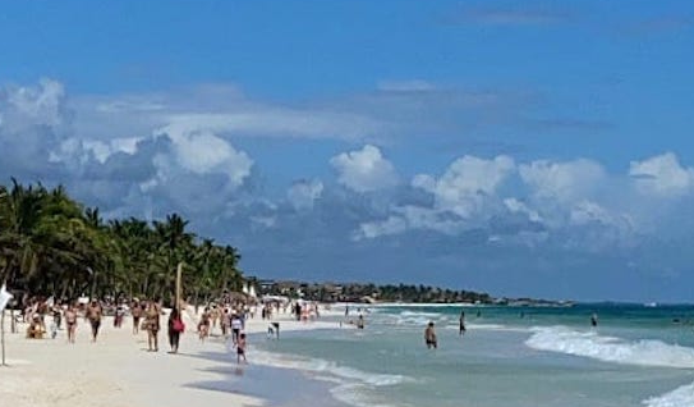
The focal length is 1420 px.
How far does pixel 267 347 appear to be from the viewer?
49.5 meters

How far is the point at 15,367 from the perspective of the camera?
90.8 feet

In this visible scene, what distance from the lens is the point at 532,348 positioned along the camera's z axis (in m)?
55.0

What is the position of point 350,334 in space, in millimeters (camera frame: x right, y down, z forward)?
(179, 6494, 70220)

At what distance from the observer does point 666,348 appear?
51806 millimetres

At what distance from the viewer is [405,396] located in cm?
2567

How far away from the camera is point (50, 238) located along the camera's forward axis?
65.1 meters

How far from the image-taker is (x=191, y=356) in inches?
1563

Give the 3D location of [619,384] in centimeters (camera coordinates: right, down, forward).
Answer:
(588, 392, 3085)

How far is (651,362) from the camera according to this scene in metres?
43.4

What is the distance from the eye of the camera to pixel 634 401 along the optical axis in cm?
2544

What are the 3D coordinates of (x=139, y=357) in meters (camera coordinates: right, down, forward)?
(-5.39, 4.01, 36.67)
